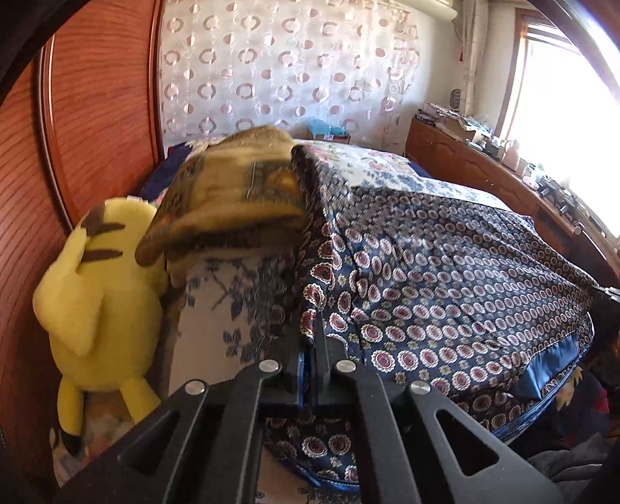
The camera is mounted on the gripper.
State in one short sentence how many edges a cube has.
A cube has twelve edges.

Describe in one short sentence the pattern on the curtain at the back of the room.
The pale curtain is printed with rows of rings and round dots.

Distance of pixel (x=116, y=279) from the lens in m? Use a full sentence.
From the viewpoint of this photo, pixel (x=116, y=279) is 0.281 m away.

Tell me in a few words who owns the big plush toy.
Can't tell from the photo.

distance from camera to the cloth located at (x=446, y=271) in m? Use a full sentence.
By my estimate, the cloth located at (x=446, y=271) is 0.232 m from the camera.

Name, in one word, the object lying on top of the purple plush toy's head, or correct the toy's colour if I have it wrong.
Yellow

